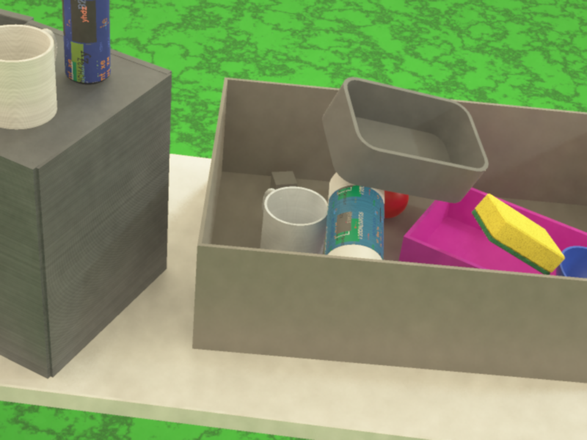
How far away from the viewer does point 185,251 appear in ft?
4.81

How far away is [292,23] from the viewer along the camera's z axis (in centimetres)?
349.8

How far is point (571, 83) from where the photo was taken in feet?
10.96

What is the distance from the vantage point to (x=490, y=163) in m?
1.60

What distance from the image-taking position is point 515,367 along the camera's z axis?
1.32 metres

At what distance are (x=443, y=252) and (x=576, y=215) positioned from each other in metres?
0.33

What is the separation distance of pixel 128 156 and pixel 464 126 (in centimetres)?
50.3

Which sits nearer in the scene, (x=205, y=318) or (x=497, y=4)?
(x=205, y=318)

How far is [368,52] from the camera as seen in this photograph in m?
3.38

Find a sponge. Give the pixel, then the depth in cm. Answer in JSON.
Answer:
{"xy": [517, 235], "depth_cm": 128.8}

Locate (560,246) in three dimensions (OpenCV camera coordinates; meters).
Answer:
(0.391, 0.039, 1.503)

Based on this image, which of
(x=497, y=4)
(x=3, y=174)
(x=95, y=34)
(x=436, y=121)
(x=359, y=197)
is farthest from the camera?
(x=497, y=4)

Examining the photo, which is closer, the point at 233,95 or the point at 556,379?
the point at 556,379

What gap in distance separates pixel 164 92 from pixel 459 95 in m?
2.09

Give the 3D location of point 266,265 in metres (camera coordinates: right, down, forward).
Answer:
(-0.032, 0.055, 1.226)

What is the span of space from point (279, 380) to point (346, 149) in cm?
31.1

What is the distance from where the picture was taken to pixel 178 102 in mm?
3022

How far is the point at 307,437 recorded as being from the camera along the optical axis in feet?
4.09

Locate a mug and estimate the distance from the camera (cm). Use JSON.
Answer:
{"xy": [293, 212], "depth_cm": 146.2}
